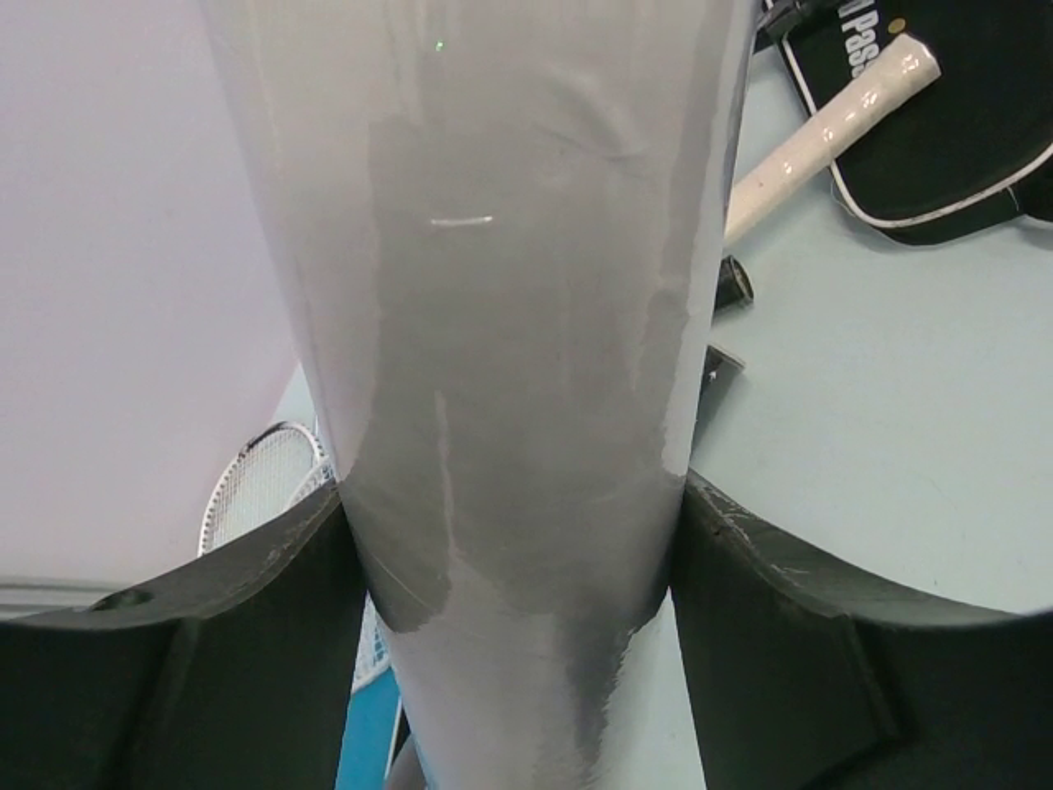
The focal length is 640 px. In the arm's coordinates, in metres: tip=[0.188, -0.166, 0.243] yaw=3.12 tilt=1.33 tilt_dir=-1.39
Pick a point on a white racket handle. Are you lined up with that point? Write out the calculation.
White racket handle: at (905, 69)
Where the gripper would land if lowered vertically: (835, 568)
Gap right in the picture ≈ 0.088 m
Gap up in the picture ≈ 0.236 m
Picture right, in the arm's axes = (cos(yaw), sin(yaw)) = (cos(3.12), sin(3.12)) = (-1.000, 0.022)
Picture up, in the arm's axes = (-sin(yaw), cos(yaw)) = (-0.022, -1.000)
Move = gap right · picture right + gap up · picture up = 0.088 · (-1.000, 0.022) + 0.236 · (-0.022, -1.000) = (-0.093, -0.234) m
Target = tip + move = (0.188, -0.166) + (-0.093, -0.234) = (0.095, -0.400) m
Length of the move = √((-0.093)² + (-0.234)²) = 0.252 m
Lined up (within 0.02 m)? 0.252 ≥ 0.02, so no
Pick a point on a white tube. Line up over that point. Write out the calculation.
White tube: at (491, 176)
Where the gripper would land if lowered vertically: (835, 568)
Gap right in the picture ≈ 0.056 m, after correcting for the viewing angle (in raw pixels, the point is left of the landing spot)
Gap up in the picture ≈ 0.009 m
Picture right, in the arm's axes = (cos(yaw), sin(yaw)) = (cos(3.12), sin(3.12)) = (-1.000, 0.022)
Picture up, in the arm's axes = (-sin(yaw), cos(yaw)) = (-0.022, -1.000)
Move = gap right · picture right + gap up · picture up = 0.056 · (-1.000, 0.022) + 0.009 · (-0.022, -1.000) = (-0.056, -0.008) m
Target = tip + move = (0.188, -0.166) + (-0.056, -0.008) = (0.132, -0.174) m
Length of the move = √((-0.056)² + (-0.008)²) = 0.057 m
Lined up to begin with (within 0.02 m)? 0.057 ≥ 0.02, so no
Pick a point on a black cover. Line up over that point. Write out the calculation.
Black cover: at (974, 132)
Where the gripper would land if lowered vertically: (835, 568)
Gap right in the picture ≈ 0.107 m
Gap up in the picture ≈ 0.195 m
Picture right, in the arm's axes = (cos(yaw), sin(yaw)) = (cos(3.12), sin(3.12)) = (-1.000, 0.022)
Picture up, in the arm's axes = (-sin(yaw), cos(yaw)) = (-0.022, -1.000)
Move = gap right · picture right + gap up · picture up = 0.107 · (-1.000, 0.022) + 0.195 · (-0.022, -1.000) = (-0.111, -0.193) m
Target = tip + move = (0.188, -0.166) + (-0.111, -0.193) = (0.077, -0.359) m
Length of the move = √((-0.111)² + (-0.193)²) = 0.223 m
Lined up to begin with (within 0.02 m)? 0.223 ≥ 0.02, so no
